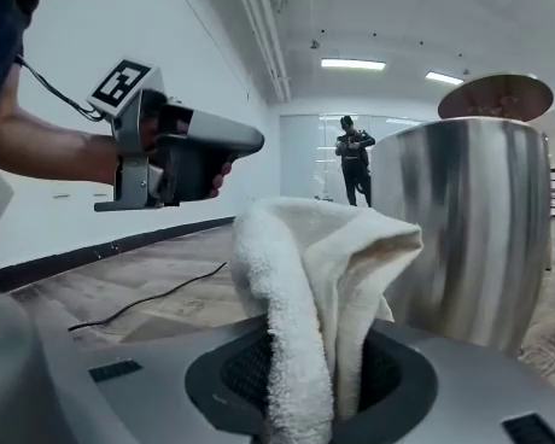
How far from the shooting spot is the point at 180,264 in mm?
722

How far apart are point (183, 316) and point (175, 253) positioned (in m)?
0.638

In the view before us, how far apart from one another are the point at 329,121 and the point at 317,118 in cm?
28.4

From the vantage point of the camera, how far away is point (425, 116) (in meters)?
3.205

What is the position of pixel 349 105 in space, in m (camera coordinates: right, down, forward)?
(1.571, -2.738, 3.597)

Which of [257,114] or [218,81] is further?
[257,114]

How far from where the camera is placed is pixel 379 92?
3.375 meters

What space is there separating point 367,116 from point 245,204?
341.8 cm

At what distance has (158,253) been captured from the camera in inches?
35.77

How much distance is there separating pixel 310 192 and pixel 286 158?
95.8 cm

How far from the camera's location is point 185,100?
4.694 feet

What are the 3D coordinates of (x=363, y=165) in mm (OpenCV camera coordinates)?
(1209, -815, 2346)

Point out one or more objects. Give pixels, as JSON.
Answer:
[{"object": "cloth", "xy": [315, 275]}]

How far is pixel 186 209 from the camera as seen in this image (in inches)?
61.63

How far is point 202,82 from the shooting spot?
5.262 ft

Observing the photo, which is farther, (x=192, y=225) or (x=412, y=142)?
(x=192, y=225)

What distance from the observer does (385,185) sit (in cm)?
17.3

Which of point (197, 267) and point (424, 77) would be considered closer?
point (197, 267)
